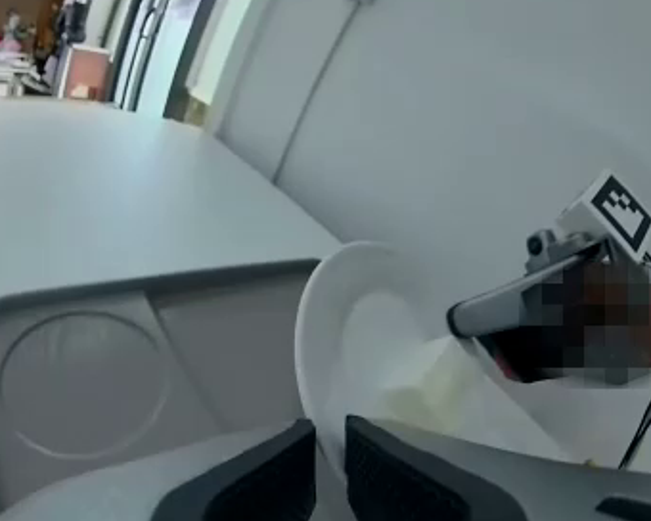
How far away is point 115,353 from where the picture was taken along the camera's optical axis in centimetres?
14.3

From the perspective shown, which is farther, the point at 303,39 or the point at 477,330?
the point at 303,39

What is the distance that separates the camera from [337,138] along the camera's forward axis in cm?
63.4

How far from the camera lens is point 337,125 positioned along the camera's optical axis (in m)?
0.630

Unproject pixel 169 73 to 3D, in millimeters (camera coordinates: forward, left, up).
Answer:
(1604, 1021, 1253)

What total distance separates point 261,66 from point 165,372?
0.852 meters

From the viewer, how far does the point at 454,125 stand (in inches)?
19.54

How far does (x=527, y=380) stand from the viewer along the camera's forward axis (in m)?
0.209

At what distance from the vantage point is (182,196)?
385 millimetres

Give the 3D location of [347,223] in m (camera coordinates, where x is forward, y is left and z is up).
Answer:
(0.648, -0.050, 0.085)

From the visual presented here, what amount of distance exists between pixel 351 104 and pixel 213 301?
0.558 meters

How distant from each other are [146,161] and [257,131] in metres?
0.395

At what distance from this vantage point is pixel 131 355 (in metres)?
0.148

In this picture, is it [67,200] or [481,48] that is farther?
[481,48]

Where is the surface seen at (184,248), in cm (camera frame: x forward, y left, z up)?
(28.6, 14.8, 1.4)

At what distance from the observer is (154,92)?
1752 mm

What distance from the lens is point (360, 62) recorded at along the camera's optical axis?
1.894ft

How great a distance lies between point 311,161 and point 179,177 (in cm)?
33.4

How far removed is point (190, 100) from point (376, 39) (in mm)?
1406

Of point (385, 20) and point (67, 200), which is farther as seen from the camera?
point (385, 20)

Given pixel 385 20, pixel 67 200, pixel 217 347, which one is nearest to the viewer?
pixel 217 347

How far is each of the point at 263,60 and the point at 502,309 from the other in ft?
2.822

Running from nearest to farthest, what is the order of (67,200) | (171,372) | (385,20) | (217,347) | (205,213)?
(171,372) < (217,347) < (67,200) < (205,213) < (385,20)
